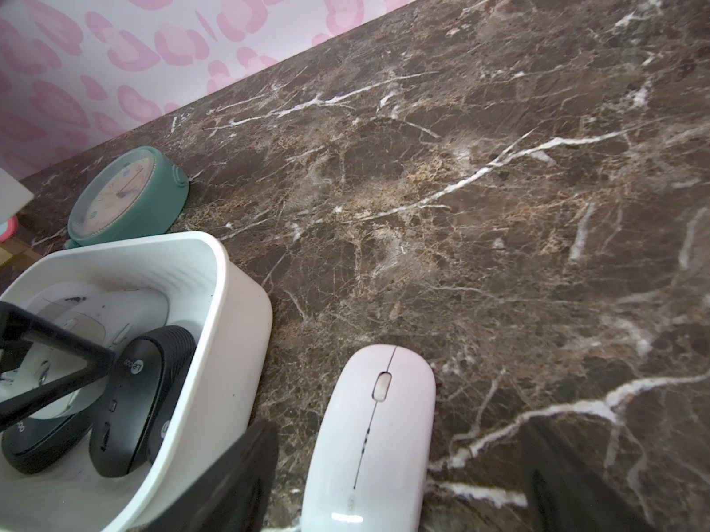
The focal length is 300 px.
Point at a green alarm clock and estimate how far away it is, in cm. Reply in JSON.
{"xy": [131, 202], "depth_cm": 31.0}
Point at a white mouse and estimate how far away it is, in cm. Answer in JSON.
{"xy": [365, 484], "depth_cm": 14.0}
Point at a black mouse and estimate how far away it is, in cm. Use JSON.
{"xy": [155, 357], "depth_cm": 21.4}
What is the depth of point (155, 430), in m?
0.190
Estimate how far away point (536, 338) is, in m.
0.173
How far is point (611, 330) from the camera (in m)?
0.164
